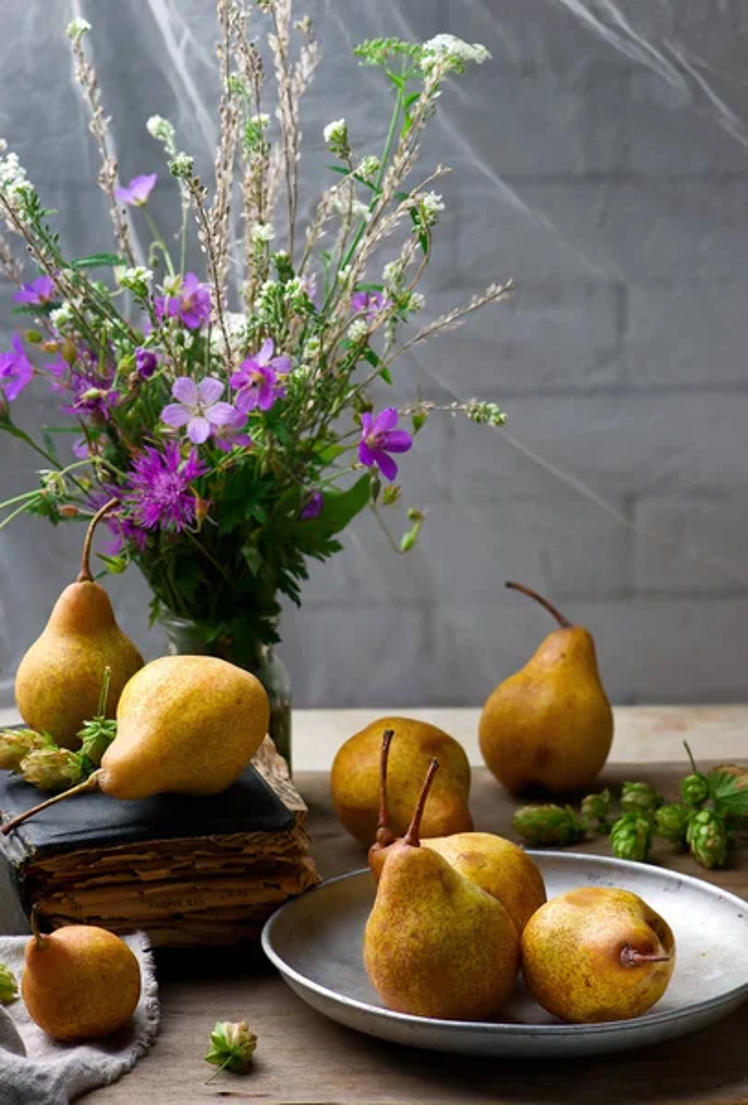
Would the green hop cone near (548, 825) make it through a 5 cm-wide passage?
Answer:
Yes
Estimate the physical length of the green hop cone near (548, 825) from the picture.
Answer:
It measures roughly 3.6 cm.
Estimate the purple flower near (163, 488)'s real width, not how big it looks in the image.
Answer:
About 4.2 cm, judging by the image.
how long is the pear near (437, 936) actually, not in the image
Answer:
My estimate is 10.7 cm.
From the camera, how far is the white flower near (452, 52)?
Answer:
Close to 118.1 cm.
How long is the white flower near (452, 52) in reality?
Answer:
Estimated 3.1 cm.
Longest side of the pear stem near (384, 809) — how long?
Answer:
Best guess, 5.1 cm.
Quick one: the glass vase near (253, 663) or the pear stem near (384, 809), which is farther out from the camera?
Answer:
The glass vase is further.
